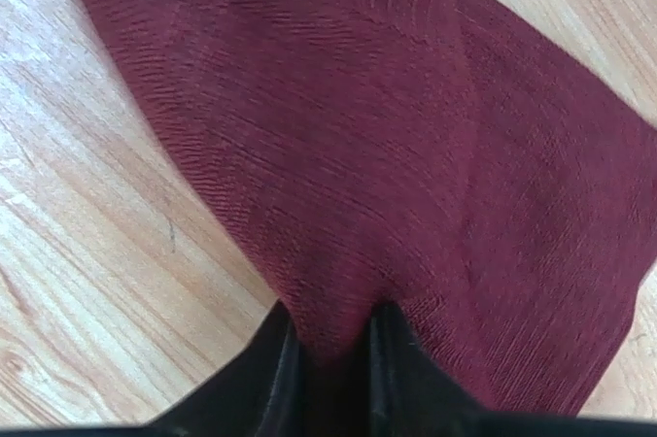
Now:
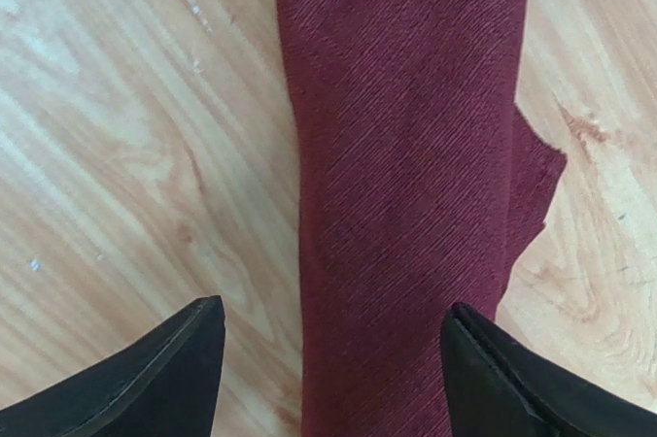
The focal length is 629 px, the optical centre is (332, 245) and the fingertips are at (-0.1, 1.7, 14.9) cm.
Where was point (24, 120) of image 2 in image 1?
out of view
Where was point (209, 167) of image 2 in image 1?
[27, 281]
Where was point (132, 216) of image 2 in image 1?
out of view
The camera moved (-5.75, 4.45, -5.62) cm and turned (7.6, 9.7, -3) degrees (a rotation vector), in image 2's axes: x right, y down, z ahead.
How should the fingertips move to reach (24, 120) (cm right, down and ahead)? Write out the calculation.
Same point in image 1: out of view, so can't triangulate
Estimated depth ≈ 16.5 cm
Right of the camera = (x - centre x) · depth / focal length = (24 - 332) · 16.5 / 629 = -8.1 cm
Down from the camera = (y - centre y) · depth / focal length = (120 - 245) · 16.5 / 629 = -3.3 cm
From the fingertips = (right, down, depth) - fingertips = (-8.1, -3.3, 16.5) - (-0.1, 1.7, 14.9) = (-8.0, -5.0, 1.6) cm
Between the fingers? no
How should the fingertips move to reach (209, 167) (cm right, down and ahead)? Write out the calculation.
Same point in image 1: (27, 281)
Lens distortion: small
Corrected for the turn = (27, 281) rotated by (-7.6, -9.7, 3) degrees = (-128, 353)
Shift in x = -128 - 209 = -337 px
Pixels from centre = -128 - 332 = -460 px
Depth = (focal length · move right - pixels from centre · move ahead) / shift = (629 · (-5.75) - (-460) · (-5.62)) / (-337) = (-3616.75 - 2585.2) / (-337) = -6201.95 / (-337) = 18.4 cm
Right of the camera = (x - centre x) · depth / focal length = (209 - 332) · 18.4 / 629 = -3.6 cm
Down from the camera = (y - centre y) · depth / focal length = (167 - 245) · 18.4 / 629 = -2.3 cm
From the fingertips = (right, down, depth) - fingertips = (-3.6, -2.3, 18.4) - (-0.1, 1.7, 14.9) = (-3.5, -4.0, 3.5) cm
Between the fingers? no
